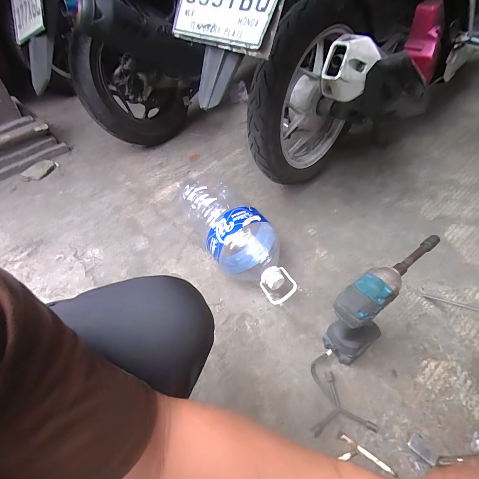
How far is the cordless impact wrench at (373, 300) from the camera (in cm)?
59.7
